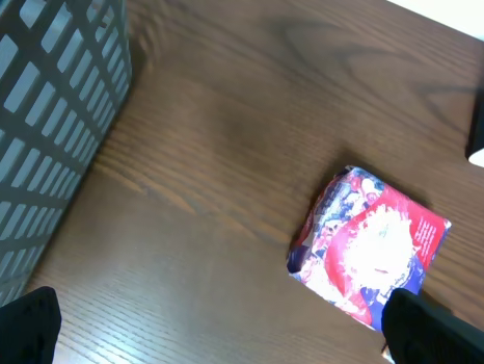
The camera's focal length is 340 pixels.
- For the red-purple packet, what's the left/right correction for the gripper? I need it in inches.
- 6 inches right.
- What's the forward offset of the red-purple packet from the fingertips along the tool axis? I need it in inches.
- 8 inches.
